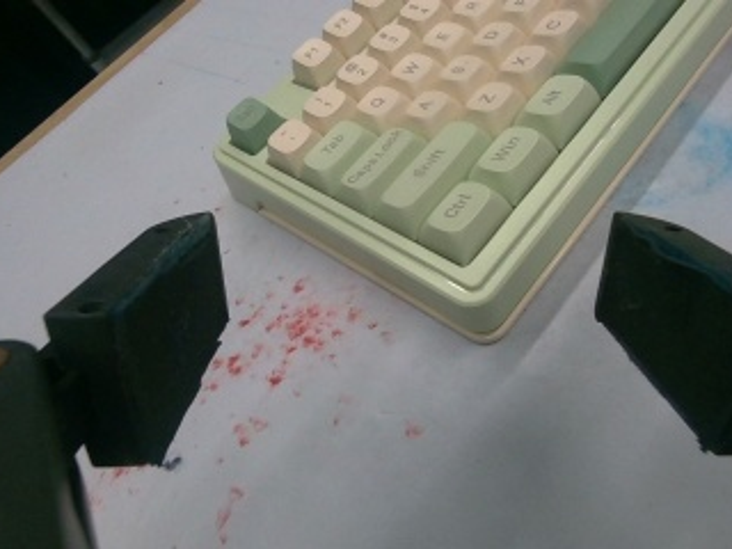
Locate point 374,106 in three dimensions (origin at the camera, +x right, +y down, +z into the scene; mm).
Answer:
(3, -59, 175)

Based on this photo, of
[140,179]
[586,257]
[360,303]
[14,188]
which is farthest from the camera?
[14,188]

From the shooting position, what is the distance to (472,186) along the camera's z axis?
138mm

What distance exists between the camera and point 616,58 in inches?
5.79

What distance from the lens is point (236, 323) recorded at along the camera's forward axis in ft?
0.61

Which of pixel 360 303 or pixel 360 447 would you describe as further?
pixel 360 303

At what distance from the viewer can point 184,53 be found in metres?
0.36

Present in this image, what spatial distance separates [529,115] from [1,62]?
1.70 m

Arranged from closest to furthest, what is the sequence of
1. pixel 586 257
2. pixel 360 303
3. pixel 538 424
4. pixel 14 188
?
pixel 538 424 < pixel 586 257 < pixel 360 303 < pixel 14 188

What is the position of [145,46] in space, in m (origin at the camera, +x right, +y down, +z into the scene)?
(-0.202, -0.209, 0.462)

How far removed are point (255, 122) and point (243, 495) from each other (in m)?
0.13

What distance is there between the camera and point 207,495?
0.15m

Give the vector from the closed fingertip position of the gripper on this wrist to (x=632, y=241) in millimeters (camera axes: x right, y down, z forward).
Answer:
(40, -2, -18)

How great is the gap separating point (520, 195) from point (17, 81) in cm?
171.6

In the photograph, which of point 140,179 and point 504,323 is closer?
point 504,323

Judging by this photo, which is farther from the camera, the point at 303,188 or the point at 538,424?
the point at 303,188

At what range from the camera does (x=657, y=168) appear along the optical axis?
0.493 ft

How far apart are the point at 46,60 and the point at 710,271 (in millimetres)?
1750

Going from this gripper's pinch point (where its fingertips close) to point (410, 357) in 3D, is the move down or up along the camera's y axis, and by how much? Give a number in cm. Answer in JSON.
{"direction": "down", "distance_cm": 3.0}

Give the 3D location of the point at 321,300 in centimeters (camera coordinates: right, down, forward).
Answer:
(-1.6, 0.9, 17.6)

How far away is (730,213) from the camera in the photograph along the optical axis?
133 mm

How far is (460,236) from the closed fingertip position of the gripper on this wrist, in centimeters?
3.0

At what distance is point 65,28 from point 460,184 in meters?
1.63

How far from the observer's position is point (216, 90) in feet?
1.01

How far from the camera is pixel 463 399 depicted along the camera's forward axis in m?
0.14

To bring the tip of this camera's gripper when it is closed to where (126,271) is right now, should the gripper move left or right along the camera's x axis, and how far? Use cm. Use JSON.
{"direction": "left", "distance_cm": 4.7}

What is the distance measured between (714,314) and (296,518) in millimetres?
113
